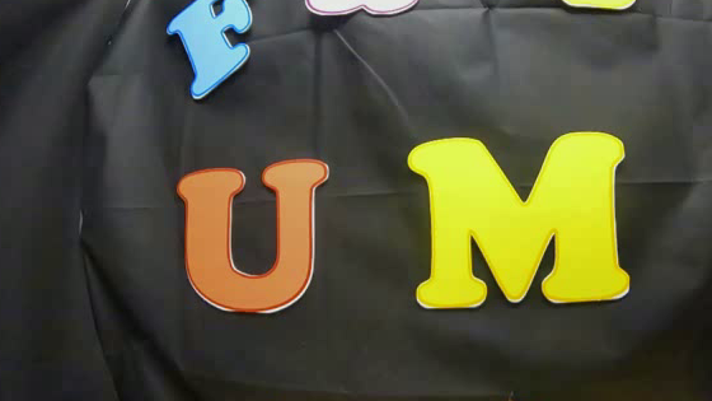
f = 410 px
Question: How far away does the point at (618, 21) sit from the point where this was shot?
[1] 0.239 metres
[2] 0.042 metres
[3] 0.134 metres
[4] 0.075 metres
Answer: 1

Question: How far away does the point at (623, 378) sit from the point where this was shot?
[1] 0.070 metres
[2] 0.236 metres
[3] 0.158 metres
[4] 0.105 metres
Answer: 2

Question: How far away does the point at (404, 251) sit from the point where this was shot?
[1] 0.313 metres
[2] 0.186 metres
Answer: 1

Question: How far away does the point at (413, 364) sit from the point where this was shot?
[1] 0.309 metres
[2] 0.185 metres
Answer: 1

